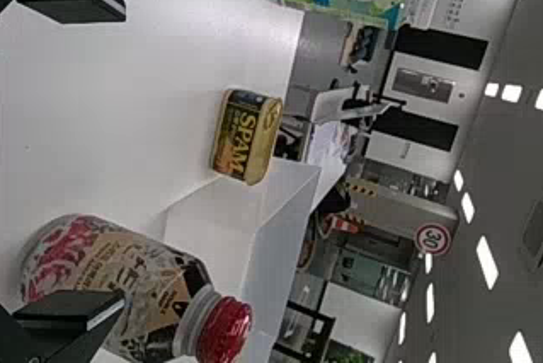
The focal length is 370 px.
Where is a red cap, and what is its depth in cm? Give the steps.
Pixel: (223, 334)
Edge pixels: (204, 325), (244, 340)
Size in pixels = sqrt((244 - 204)^2 + (340 - 325)^2) = 43 px
Physical size ≈ 2.5 cm
Distance from the camera = focal length * physical size / size in pixels = 370 * 2.5 / 43 = 21.5 cm
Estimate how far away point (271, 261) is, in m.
0.642
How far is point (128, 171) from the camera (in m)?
0.280
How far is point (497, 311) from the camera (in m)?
4.518
